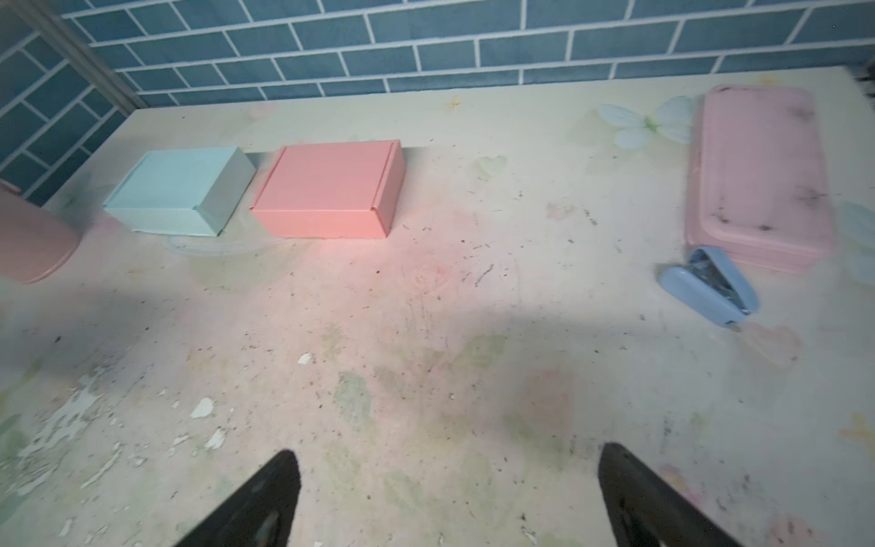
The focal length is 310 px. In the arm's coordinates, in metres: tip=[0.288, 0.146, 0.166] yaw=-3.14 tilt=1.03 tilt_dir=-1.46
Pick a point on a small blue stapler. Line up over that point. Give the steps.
Small blue stapler: at (710, 286)
Spot straight below the gripper: (479, 479)
Gap right in the picture ≈ 0.187 m
Gap up in the picture ≈ 0.117 m
Picture right, in the arm's axes = (cos(yaw), sin(yaw)) = (cos(-3.14), sin(-3.14)) = (-1.000, -0.002)
Picture up, in the arm's axes = (-sin(yaw), cos(yaw)) = (0.002, -1.000)
Move = gap right × picture right + gap up × picture up = 0.187 × (-1.000, -0.002) + 0.117 × (0.002, -1.000) = (-0.187, -0.117) m
New position = tip + move = (0.288, 0.146) + (-0.187, -0.117) = (0.101, 0.029) m
Distance to move = √((-0.187)² + (-0.117)²) = 0.221 m
Lined up to begin with (within 0.02 m)? 0.221 ≥ 0.02, so no
